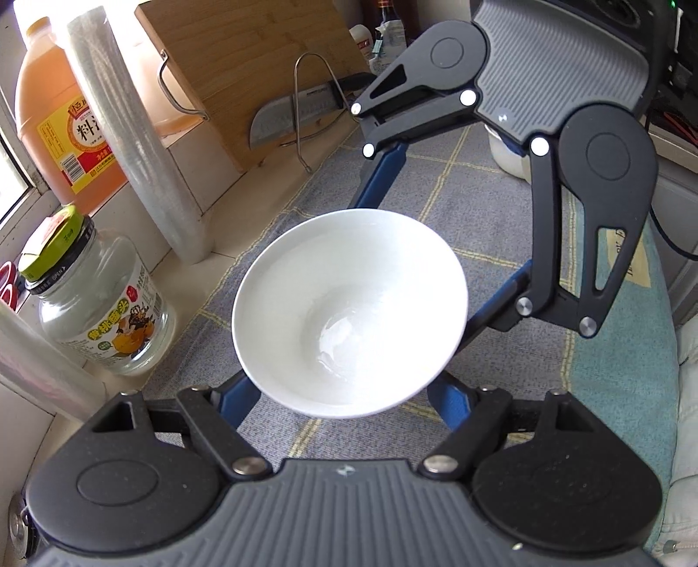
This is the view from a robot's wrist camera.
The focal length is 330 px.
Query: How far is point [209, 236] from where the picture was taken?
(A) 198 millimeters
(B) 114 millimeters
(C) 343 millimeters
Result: (C) 343 millimeters
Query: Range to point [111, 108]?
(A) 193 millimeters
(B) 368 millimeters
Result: (A) 193 millimeters
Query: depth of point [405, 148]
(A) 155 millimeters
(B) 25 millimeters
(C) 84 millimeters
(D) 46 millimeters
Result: (A) 155 millimeters
